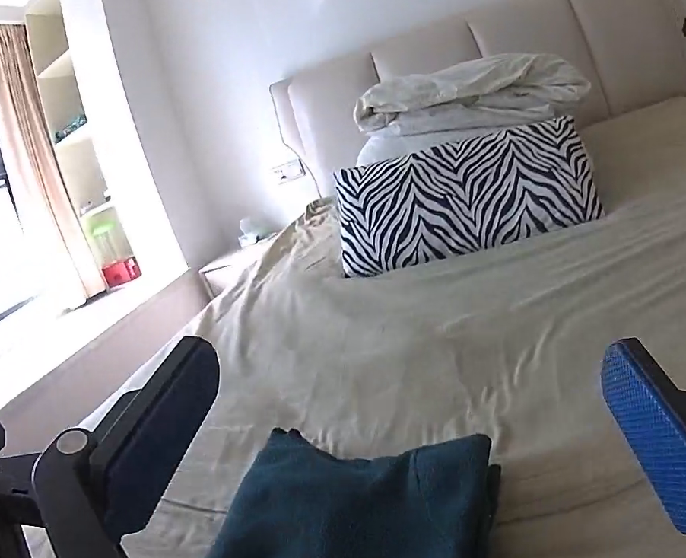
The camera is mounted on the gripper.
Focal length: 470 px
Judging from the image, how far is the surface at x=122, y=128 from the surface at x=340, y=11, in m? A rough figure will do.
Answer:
1.3 metres
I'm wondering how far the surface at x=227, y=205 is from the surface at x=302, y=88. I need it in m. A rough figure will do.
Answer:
0.9 metres
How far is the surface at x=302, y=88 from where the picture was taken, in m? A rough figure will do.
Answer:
2.1 metres
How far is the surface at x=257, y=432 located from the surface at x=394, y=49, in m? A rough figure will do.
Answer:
1.7 metres
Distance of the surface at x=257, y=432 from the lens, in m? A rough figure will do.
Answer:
0.6 metres
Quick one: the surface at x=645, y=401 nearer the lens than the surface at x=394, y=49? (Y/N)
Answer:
Y
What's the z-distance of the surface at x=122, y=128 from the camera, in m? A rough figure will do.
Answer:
2.2 metres
